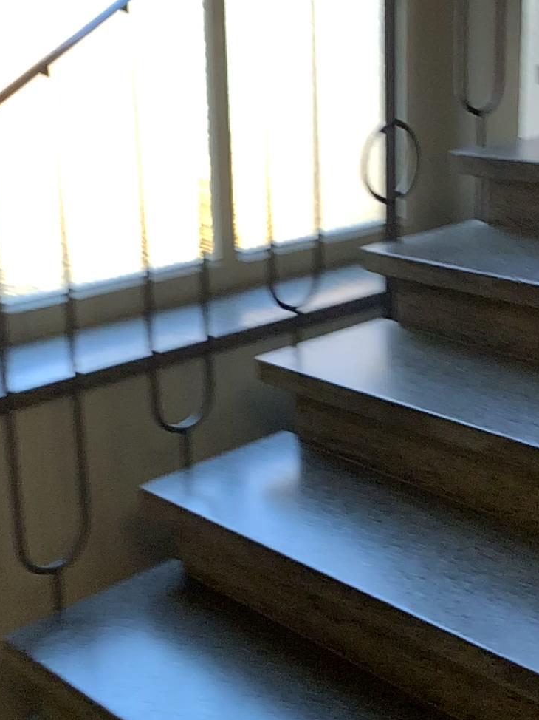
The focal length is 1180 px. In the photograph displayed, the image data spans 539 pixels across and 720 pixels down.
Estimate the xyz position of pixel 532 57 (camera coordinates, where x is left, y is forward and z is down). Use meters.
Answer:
(-0.64, 2.87, -0.74)

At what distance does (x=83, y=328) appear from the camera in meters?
2.55

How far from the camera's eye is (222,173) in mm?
2765

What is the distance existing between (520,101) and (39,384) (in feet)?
4.56

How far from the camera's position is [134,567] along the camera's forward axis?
2.54 metres

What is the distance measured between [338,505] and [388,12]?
143 cm

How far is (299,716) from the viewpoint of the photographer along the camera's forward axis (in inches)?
70.4

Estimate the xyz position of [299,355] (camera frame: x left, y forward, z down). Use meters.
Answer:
(-0.06, 2.28, -0.01)

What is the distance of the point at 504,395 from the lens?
2.13 metres

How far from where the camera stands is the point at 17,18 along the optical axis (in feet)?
7.70

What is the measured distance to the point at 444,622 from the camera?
173 centimetres

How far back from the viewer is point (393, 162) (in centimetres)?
296

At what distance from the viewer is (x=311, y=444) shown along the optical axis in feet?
7.65

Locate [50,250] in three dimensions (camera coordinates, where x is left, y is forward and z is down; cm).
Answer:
(47, 254, -24)
